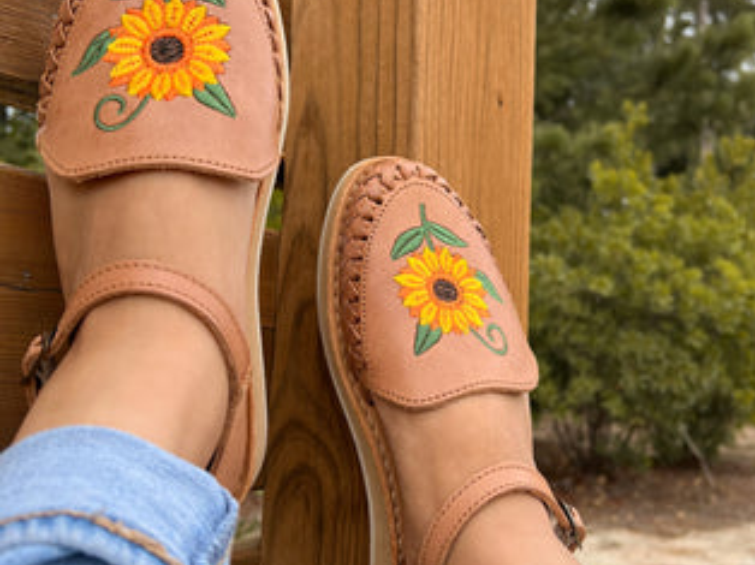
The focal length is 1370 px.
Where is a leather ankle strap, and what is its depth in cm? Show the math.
Position in the image: (143, 287)
Edge pixels: (37, 337), (236, 320)
Size in pixels = √((236 − 37)² + (337 − 320)²) = 200 px
Actual size ≈ 6.9 cm
Depth = focal length × actual size / size in pixels = 1370 × 6.9 / 200 = 47.3 cm
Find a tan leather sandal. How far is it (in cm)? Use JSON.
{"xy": [169, 109], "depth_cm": 51.0}
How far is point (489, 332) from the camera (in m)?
0.581
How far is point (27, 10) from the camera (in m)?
0.476
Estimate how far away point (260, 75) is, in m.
0.537
